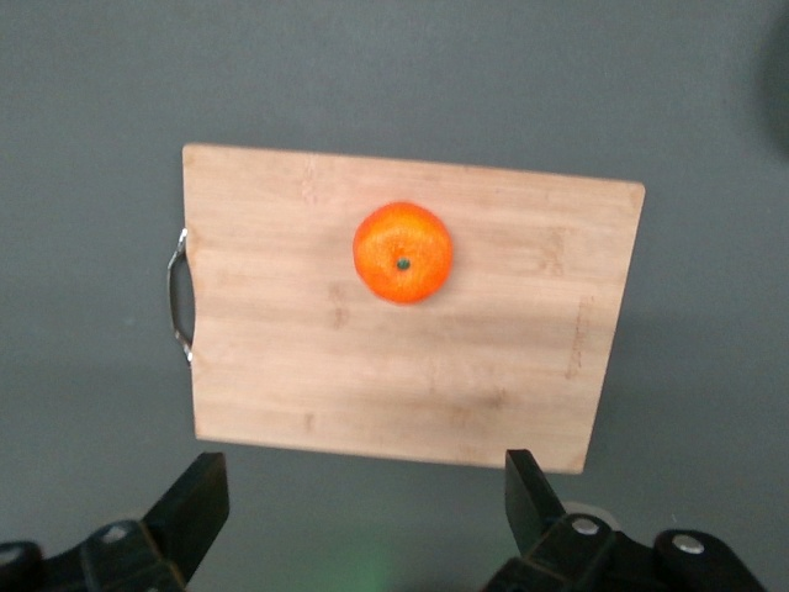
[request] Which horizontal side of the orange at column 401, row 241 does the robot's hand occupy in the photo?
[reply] left
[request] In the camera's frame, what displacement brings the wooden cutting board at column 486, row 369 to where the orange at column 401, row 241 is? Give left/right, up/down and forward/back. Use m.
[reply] left by 0.068, then up by 0.091, then back by 0.081
